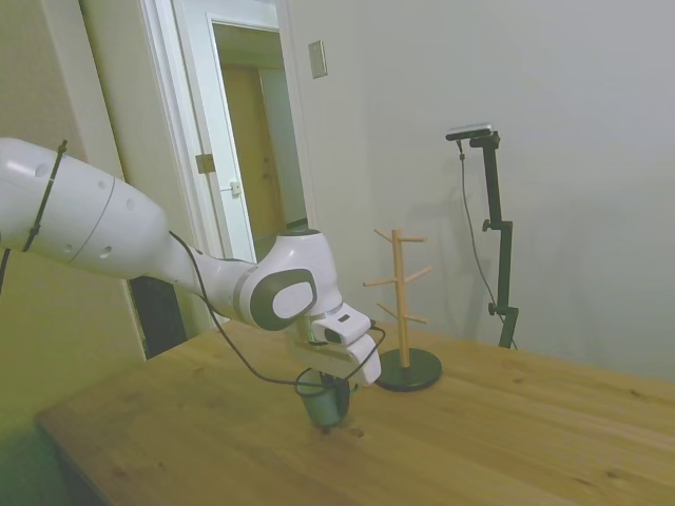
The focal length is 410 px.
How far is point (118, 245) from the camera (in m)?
0.43
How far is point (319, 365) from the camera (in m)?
0.72
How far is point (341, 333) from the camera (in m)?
0.63
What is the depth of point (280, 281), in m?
0.58
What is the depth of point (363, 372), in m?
0.64
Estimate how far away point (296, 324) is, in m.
0.67
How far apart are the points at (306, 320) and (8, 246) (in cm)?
38.8
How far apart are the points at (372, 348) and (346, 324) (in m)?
0.06
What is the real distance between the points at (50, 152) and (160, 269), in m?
0.20
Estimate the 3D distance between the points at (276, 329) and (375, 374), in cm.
17.9
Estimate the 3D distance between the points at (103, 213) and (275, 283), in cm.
23.1
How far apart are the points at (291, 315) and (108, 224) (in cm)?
26.6
